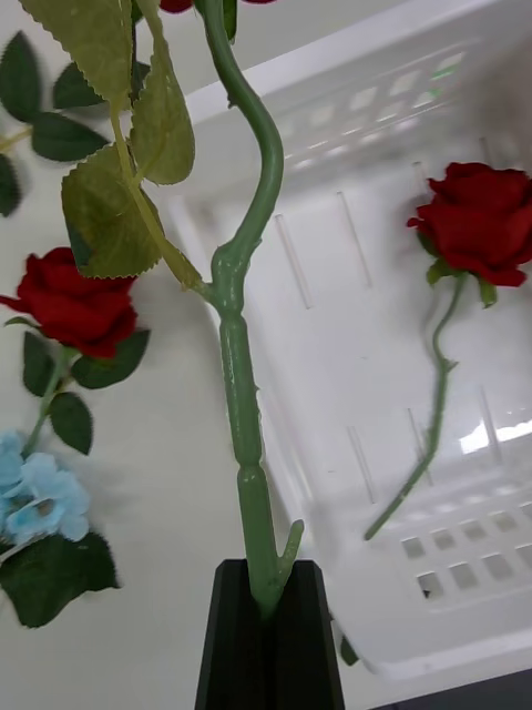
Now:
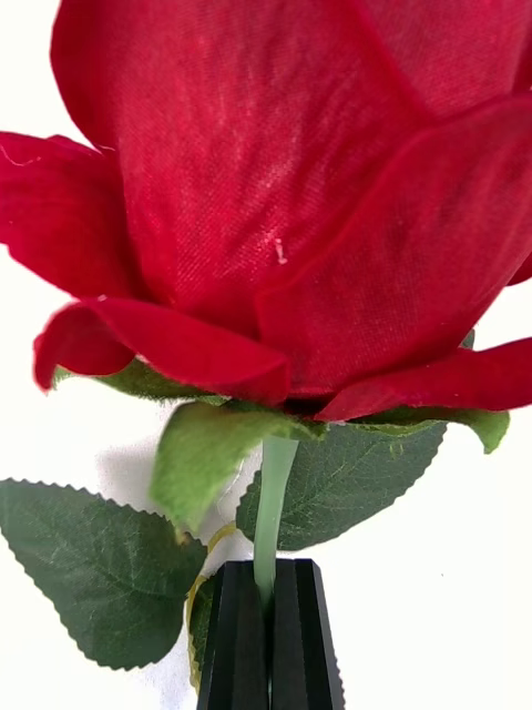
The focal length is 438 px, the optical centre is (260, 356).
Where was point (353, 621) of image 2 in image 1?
[109, 426]
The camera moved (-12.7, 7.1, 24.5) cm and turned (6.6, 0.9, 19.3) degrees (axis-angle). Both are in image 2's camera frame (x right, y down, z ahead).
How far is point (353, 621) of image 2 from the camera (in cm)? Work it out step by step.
In image 1: (109, 426)
Lens distortion: small
With the camera's turn undone = (109, 426) rotated by (-6.6, -0.9, -19.3) degrees = (138, 528)
Shift in x = 138 - 353 = -215 px
Pixels from centre = 138 - 260 = -122 px
Depth = (focal length × move right - pixels from centre × move ahead) / shift = (438 × (-12.7) - (-122) × 24.5) / (-215) = (-5562.6 - (-2989)) / (-215) = -2573.6 / (-215) = 12.0 cm
